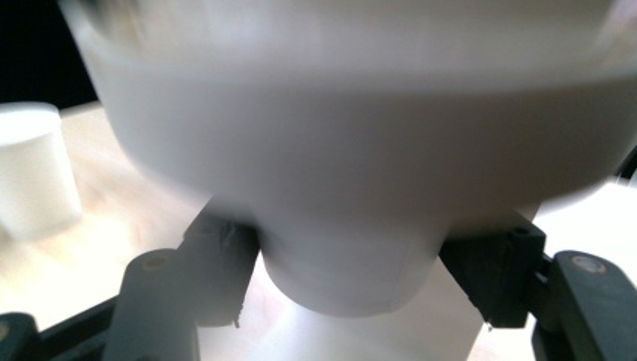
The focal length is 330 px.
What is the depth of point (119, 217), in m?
0.302
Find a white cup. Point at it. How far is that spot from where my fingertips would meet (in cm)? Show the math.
Where the fingertips would meet: at (343, 199), depth: about 11.2 cm
White cup: at (41, 206), depth: about 26.7 cm
Ahead = object depth - fingertip depth = 26.7 - 11.2 = 15.5 cm
Right of the fingertips: about -23.7 cm
Down from the fingertips: about 1.5 cm
Distance = sqrt(ahead^2 + right^2 + down^2) = sqrt(15.5^2 + (-23.7)^2 + 1.5^2) = 28.4 cm
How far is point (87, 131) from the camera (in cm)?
46.1
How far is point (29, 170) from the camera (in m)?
0.248
